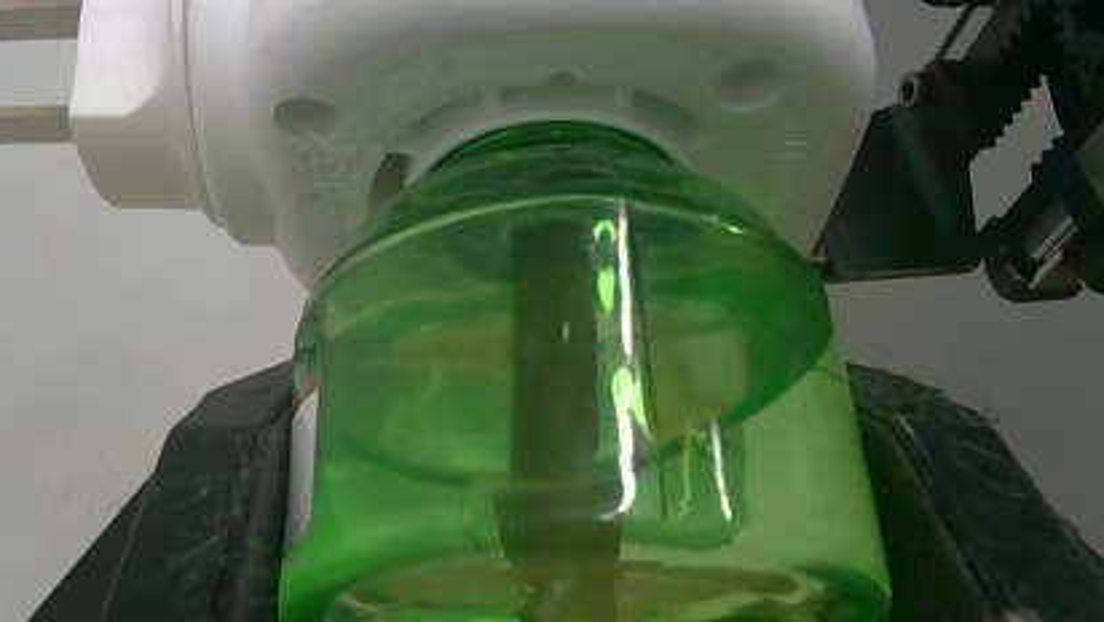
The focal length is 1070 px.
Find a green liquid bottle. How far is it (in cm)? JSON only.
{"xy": [590, 486], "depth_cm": 6.2}
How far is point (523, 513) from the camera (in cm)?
6.2
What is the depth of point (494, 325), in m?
0.068
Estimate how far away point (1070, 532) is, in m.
0.065
